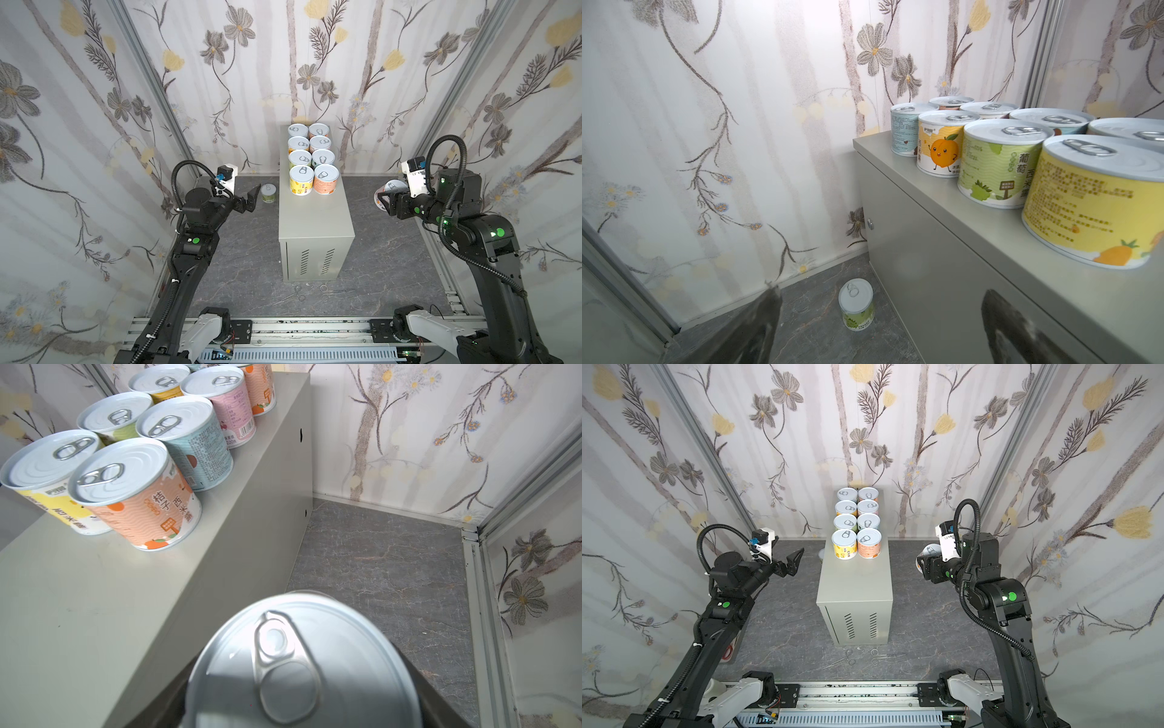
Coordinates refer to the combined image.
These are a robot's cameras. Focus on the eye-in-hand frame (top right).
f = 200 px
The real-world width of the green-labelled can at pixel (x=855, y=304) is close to 7.1 cm.
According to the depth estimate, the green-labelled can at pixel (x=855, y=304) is 42.7 cm from the camera.
